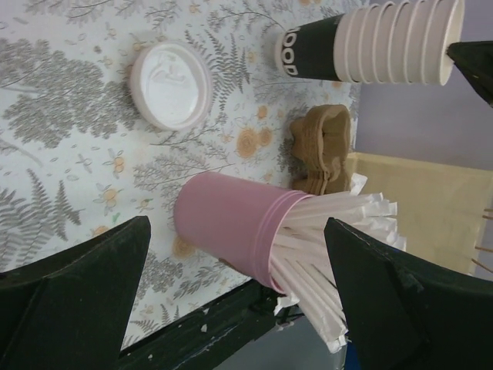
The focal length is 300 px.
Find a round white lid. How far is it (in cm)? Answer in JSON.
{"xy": [170, 77], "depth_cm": 32.2}
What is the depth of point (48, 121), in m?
0.27
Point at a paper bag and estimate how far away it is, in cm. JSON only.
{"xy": [442, 200], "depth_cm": 51.7}
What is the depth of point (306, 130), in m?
0.47
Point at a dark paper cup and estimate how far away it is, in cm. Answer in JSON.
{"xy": [305, 48], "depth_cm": 38.5}
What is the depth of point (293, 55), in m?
0.40
